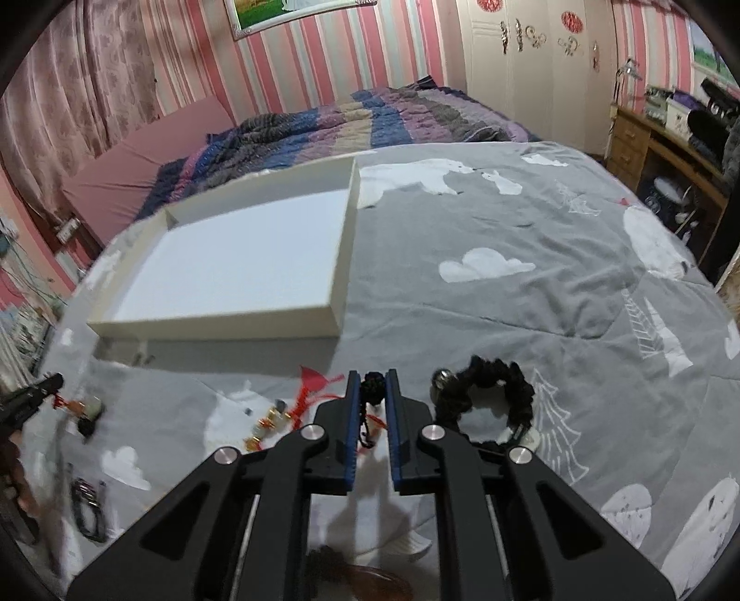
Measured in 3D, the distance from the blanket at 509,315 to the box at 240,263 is 0.254 m.
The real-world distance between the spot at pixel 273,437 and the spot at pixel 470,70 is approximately 2.462 m.
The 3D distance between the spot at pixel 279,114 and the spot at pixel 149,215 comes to 1.001 m.
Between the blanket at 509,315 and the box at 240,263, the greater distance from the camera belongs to the box.
